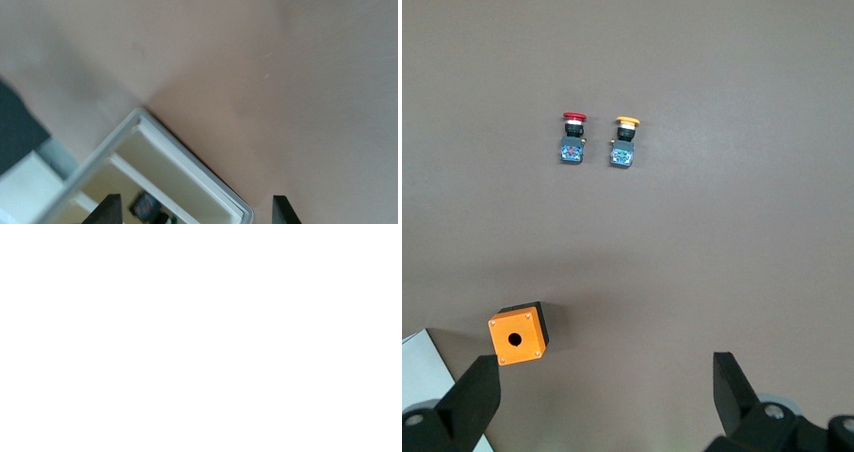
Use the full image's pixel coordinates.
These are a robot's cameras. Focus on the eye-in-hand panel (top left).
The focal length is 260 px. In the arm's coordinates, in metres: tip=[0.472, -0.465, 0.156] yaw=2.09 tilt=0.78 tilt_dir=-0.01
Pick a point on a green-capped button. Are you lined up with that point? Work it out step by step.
Green-capped button: at (153, 213)
Going straight down, the gripper lands at: (269, 77)
Offset right in the picture ~ -0.128 m
Offset up in the picture ~ -0.231 m
Picture right, in the arm's axes = (cos(yaw), sin(yaw)) = (cos(2.09), sin(2.09)) = (-0.496, 0.868)
Picture up, in the arm's axes = (-sin(yaw), cos(yaw)) = (-0.868, -0.496)
Move = offset right * picture right + offset up * picture up = -0.128 * (-0.496, 0.868) + (-0.231) * (-0.868, -0.496) = (0.264, 0.003) m
Goal = tip + move = (0.472, -0.465) + (0.264, 0.003) = (0.736, -0.462) m
Distance to move = sqrt(0.264**2 + 0.003**2) = 0.264 m
Lined up (within 0.02 m)? 0.264 >= 0.02, so no
